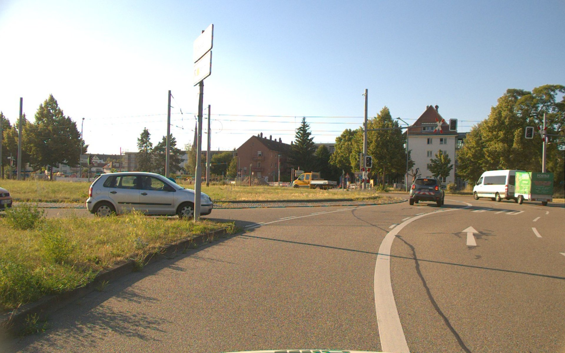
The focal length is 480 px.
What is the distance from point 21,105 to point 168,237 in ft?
158

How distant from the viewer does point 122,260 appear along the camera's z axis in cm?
706

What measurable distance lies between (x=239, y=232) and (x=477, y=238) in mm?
6615

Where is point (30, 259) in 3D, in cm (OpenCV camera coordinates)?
(-317, 101, 588)

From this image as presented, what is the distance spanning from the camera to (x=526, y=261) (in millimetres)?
9709

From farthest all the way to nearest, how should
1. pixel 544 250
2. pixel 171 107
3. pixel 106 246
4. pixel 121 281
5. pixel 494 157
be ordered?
pixel 494 157 → pixel 171 107 → pixel 544 250 → pixel 106 246 → pixel 121 281

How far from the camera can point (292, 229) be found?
13.4m

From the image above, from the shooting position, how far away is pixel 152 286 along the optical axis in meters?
6.19

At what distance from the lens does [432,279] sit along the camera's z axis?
24.9 feet

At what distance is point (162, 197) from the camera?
574 inches

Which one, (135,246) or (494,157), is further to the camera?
(494,157)

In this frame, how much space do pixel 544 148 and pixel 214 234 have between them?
185 feet

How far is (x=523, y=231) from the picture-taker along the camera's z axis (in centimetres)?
1517

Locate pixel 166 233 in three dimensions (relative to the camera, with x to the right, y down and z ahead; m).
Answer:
(-2.50, 1.17, 9.79)

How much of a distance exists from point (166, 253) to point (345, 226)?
7712 millimetres

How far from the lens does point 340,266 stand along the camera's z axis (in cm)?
814

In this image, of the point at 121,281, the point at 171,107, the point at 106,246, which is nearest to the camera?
the point at 121,281

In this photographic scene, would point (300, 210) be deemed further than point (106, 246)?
Yes

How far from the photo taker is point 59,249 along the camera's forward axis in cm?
660

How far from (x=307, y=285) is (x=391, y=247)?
4516 millimetres

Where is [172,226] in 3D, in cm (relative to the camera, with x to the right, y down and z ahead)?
(-260, 113, 1078)

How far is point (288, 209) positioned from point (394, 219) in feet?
16.1

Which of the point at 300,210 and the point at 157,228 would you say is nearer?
the point at 157,228
